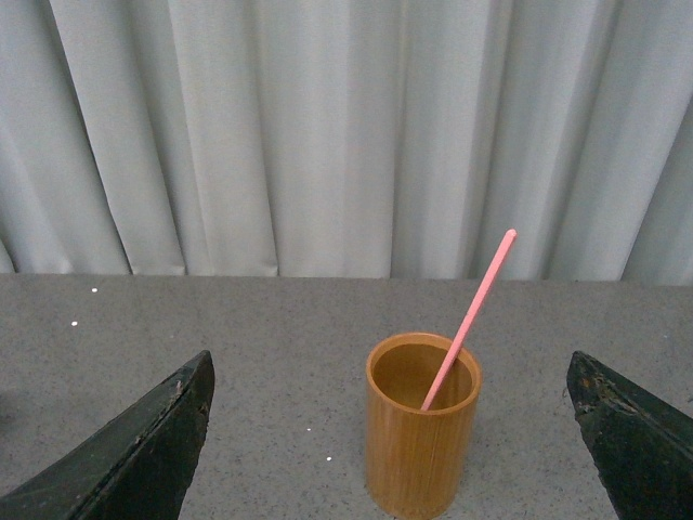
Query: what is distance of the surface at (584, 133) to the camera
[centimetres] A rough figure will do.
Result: 59 centimetres
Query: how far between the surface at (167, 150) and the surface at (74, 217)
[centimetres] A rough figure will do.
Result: 17 centimetres
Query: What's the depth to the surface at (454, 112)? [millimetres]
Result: 544 millimetres
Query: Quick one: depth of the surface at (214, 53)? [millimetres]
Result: 490 millimetres
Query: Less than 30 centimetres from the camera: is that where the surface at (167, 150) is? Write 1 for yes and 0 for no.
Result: 0
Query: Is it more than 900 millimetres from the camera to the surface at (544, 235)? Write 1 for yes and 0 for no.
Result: 0
